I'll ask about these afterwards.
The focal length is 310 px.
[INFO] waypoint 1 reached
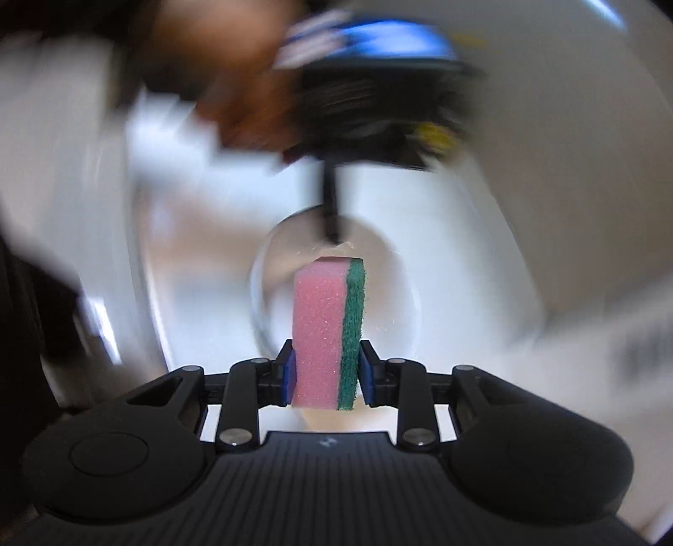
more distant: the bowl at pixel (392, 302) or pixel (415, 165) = pixel (415, 165)
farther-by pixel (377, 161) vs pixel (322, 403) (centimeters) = 35
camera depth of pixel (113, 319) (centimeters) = 26
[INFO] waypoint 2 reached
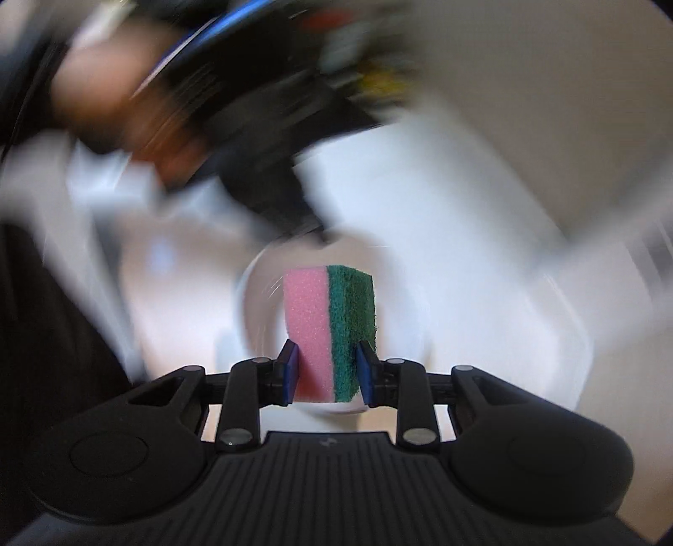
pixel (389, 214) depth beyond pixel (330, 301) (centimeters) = 29
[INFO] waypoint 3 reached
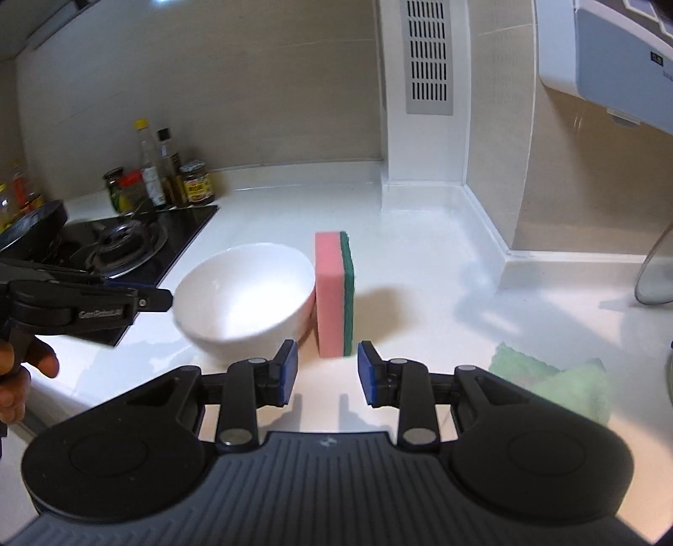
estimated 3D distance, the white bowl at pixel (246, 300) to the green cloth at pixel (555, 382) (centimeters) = 37
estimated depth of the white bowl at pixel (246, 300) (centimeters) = 41
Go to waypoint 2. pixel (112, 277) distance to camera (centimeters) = 28
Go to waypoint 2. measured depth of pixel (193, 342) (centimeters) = 28
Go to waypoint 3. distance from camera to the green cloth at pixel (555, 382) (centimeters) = 22
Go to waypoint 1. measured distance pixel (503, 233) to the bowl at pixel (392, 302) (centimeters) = 41
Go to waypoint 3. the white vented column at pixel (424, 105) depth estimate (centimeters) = 47
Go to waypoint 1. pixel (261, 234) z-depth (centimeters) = 34
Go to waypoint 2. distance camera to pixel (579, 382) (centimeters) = 31
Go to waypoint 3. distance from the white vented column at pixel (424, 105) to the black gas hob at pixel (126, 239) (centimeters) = 59
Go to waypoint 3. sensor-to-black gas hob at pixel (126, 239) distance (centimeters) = 51
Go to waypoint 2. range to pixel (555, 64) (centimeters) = 31
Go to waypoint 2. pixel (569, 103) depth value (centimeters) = 33
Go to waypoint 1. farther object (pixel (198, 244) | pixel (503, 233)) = pixel (503, 233)
